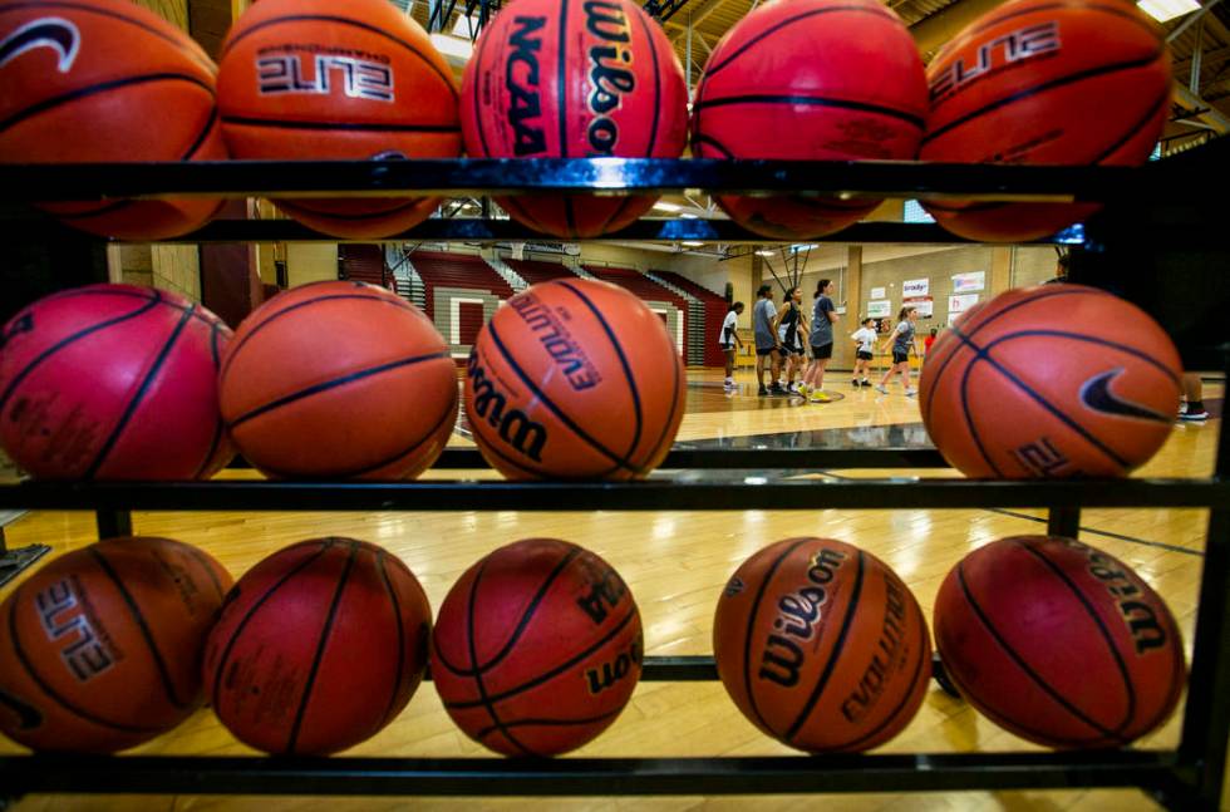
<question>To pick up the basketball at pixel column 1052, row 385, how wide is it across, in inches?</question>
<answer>9.3 inches</answer>
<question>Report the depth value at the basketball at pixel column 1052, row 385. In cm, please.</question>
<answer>60.7 centimetres</answer>
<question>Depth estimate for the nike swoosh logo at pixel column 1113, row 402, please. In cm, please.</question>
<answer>60.2 centimetres</answer>
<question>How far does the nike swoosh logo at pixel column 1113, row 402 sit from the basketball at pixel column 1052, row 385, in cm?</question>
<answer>5.3 centimetres</answer>
